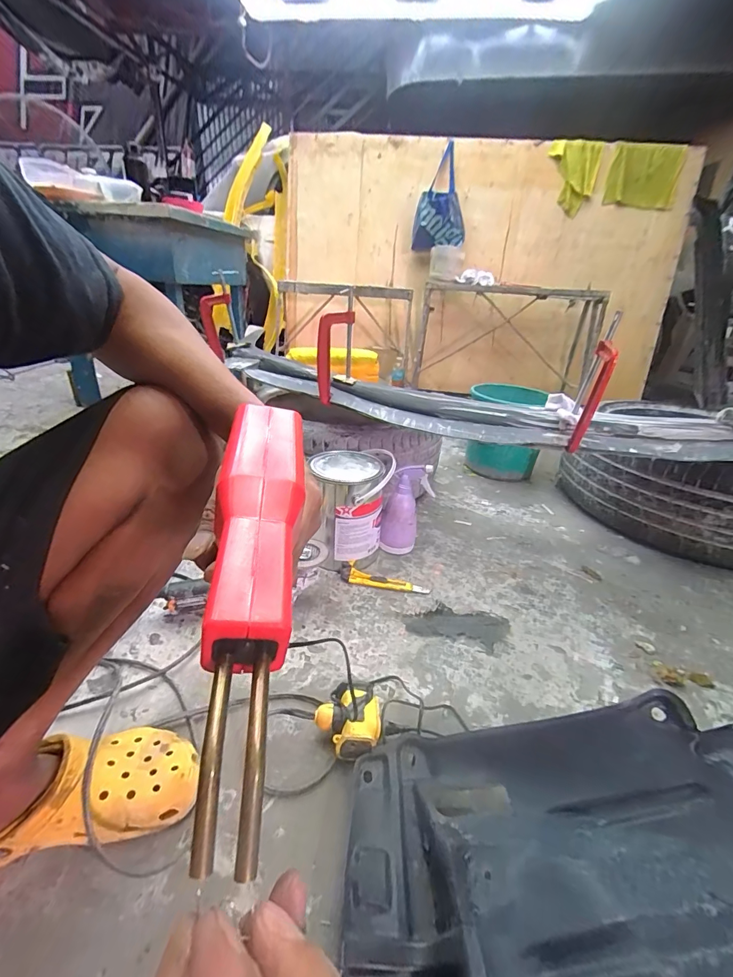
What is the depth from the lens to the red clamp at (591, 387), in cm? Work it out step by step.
Edge pixels: (621, 315), (566, 451)
Physical span across the line of sight ≈ 27.5 cm
Apparent span = √((621 − 566)² + (451 − 315)²) = 147 px
Focal length ≈ 400 px
Distance from the camera = focal length × physical span ÷ apparent span = 400 × 27.5 ÷ 147 = 74.8 cm
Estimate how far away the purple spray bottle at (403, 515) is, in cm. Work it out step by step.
Edge pixels: (422, 465), (388, 554)
Physical span across the line of sight ≈ 20.7 cm
Apparent span = √((422 − 388)² + (554 − 465)²) = 95 px
Distance from the camera = focal length × physical span ÷ apparent span = 400 × 20.7 ÷ 95 = 87.2 cm
